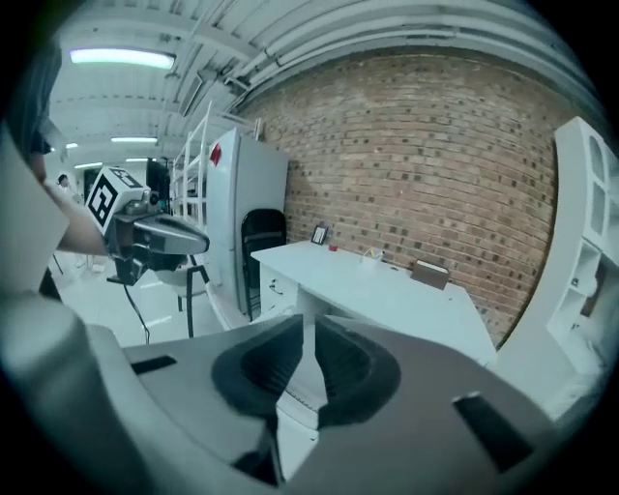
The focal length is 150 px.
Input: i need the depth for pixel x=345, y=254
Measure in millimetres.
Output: 1009 millimetres.
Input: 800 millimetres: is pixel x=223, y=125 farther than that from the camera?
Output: Yes.
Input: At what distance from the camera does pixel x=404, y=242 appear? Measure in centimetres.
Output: 84.0 centimetres.
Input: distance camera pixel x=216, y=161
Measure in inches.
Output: 35.6 inches.
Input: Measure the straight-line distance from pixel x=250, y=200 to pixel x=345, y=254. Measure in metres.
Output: 0.799 metres.
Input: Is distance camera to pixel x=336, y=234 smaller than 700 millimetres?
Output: No.
